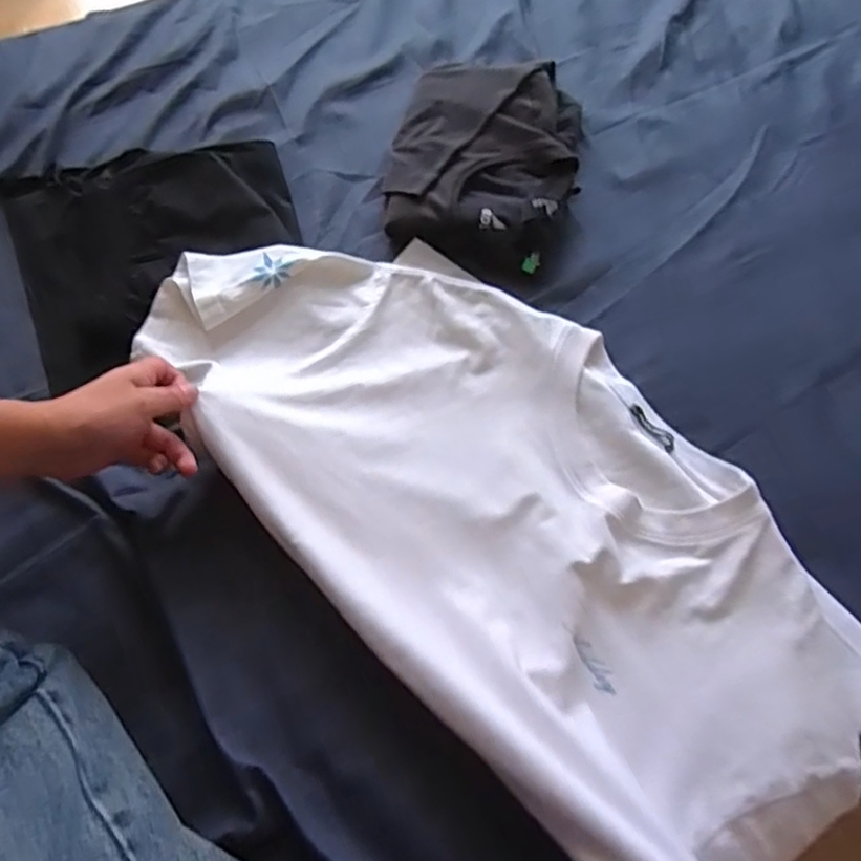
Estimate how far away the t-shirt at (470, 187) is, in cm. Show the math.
Edge pixels: (499, 65), (499, 285)
Real span ≈ 21.8 cm
Span in the image = 285 - 65 = 220 px
Focal length ≈ 690 px
Depth = focal length · real span / span in the image = 690 · 21.8 / 220 = 68.4 cm
